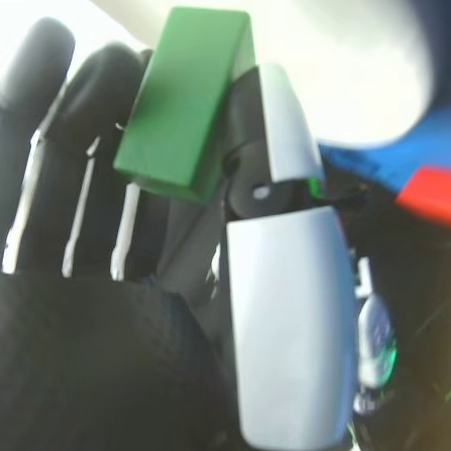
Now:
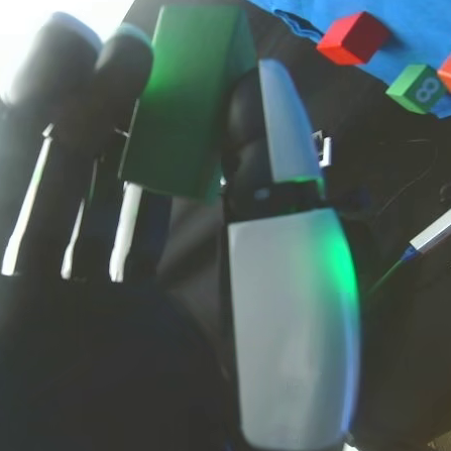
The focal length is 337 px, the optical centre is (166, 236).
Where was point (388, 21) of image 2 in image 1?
out of view
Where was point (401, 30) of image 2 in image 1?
out of view
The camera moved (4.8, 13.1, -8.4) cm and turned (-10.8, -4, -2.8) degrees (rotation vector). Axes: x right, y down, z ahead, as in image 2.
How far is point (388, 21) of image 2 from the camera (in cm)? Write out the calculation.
Same point in image 1: out of view, so can't triangulate
Depth ≈ 24.8 cm
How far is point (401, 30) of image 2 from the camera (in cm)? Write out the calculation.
Same point in image 1: out of view, so can't triangulate
Depth ≈ 25.0 cm
